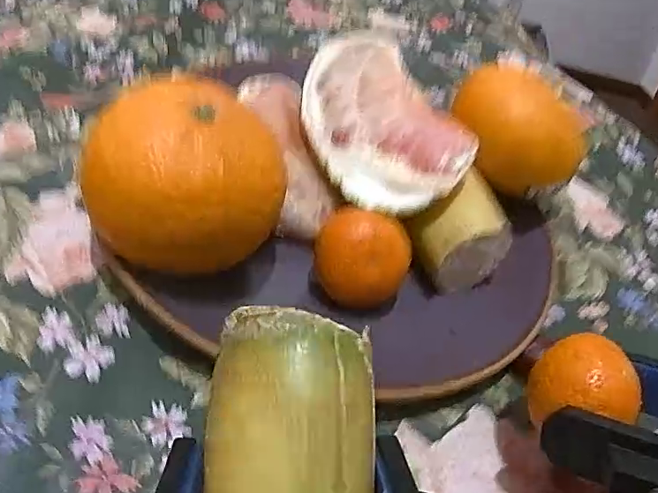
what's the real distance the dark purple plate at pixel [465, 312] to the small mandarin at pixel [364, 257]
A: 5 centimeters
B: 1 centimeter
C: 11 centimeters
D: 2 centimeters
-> A: 5 centimeters
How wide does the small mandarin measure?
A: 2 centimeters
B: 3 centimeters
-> B: 3 centimeters
